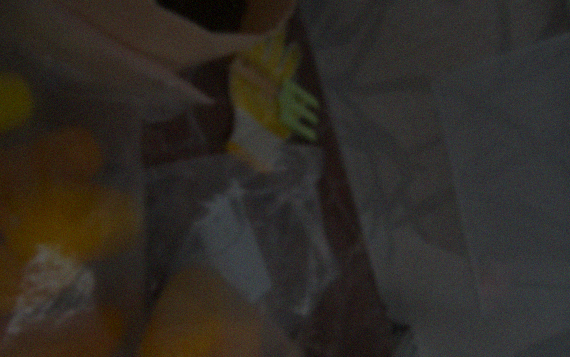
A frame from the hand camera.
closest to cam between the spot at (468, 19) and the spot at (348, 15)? spot at (468, 19)
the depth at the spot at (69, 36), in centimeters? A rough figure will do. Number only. 24
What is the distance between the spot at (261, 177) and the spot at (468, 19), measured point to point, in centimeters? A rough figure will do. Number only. 38
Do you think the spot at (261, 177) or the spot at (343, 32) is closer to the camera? spot at (261, 177)
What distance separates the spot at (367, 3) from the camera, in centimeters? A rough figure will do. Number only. 61
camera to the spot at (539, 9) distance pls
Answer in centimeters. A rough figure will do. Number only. 46
